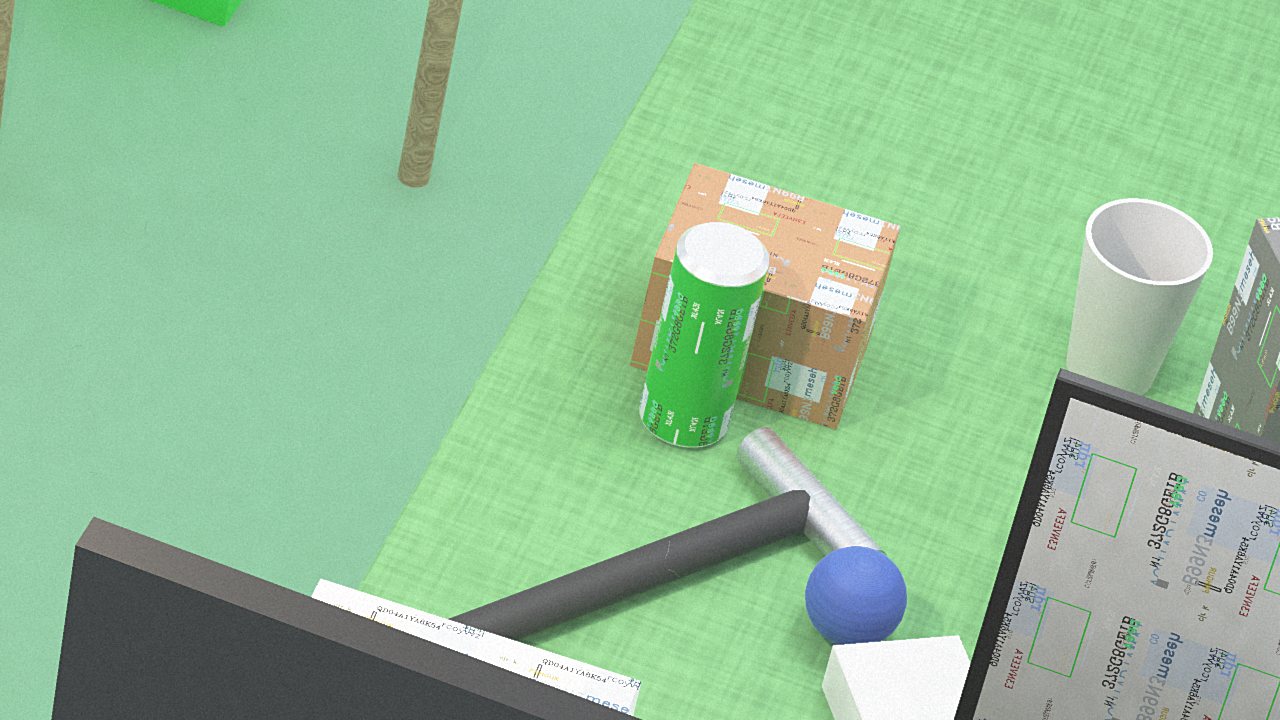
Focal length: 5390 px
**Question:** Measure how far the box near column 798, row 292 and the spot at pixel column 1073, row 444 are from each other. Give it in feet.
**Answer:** Roughly 2.1 feet.

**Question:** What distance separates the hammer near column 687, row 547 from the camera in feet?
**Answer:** Roughly 9.9 feet.

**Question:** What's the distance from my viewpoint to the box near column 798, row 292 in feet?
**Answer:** Roughly 10.1 feet.

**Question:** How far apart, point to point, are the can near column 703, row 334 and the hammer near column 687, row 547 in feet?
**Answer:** Roughly 0.4 feet.

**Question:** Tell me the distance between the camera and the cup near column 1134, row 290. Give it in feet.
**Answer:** Roughly 10.3 feet.

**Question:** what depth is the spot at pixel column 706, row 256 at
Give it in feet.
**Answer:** Roughly 9.9 feet.

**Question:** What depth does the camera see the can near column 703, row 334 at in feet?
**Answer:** Roughly 10.0 feet.

